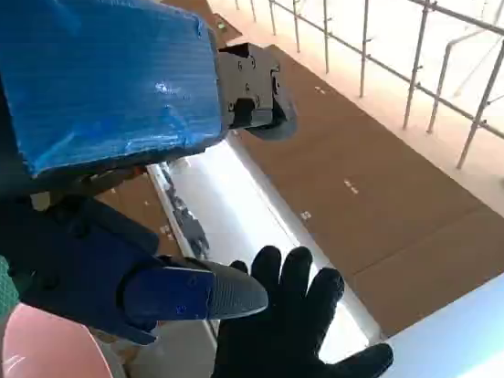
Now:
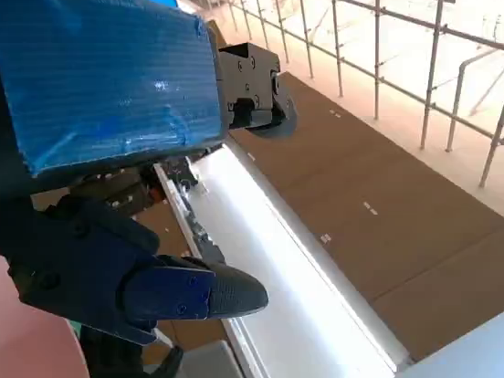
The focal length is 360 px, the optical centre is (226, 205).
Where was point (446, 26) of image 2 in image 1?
[435, 3]
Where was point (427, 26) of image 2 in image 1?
[417, 3]
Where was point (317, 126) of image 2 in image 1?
[302, 102]
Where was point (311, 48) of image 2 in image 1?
[299, 21]
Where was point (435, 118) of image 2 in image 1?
[419, 98]
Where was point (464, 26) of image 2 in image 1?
[453, 4]
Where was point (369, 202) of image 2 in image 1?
[350, 180]
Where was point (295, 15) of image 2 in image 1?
out of view
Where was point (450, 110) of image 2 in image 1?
[434, 91]
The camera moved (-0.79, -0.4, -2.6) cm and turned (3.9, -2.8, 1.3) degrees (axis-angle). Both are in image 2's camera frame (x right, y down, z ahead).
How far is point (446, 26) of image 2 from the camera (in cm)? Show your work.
In image 1: (435, 3)
Lens distortion: small
With the camera's turn undone = (435, 3) rotated by (-3.9, 2.8, -1.3) degrees = (447, 24)
Shift in y = 24 - 26 = -2 px, too small to triangulate
Depth ~ 243.8 cm
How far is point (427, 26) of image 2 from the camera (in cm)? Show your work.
In image 1: (417, 3)
Lens distortion: small
With the camera's turn undone = (417, 3) rotated by (-3.9, 2.8, -1.3) degrees = (428, 25)
Shift in x = 428 - 427 = 1 px, too small to triangulate
Depth ~ 253.5 cm
